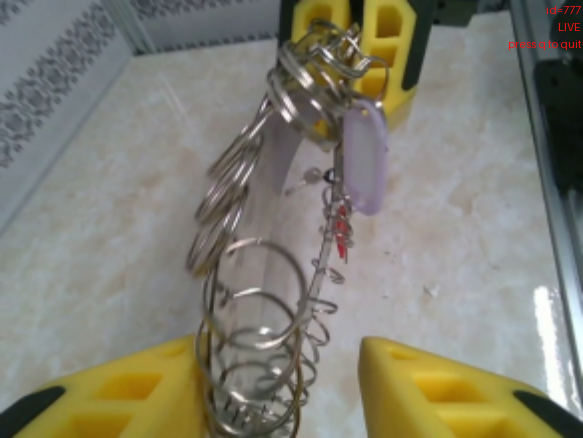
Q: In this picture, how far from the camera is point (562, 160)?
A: 360mm
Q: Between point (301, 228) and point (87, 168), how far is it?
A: 391mm
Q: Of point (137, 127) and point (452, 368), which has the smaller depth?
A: Point (452, 368)
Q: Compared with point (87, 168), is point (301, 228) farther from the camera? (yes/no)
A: No
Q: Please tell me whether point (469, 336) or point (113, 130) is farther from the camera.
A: Point (113, 130)
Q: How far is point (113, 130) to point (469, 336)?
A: 612mm
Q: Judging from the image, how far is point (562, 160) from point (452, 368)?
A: 392mm
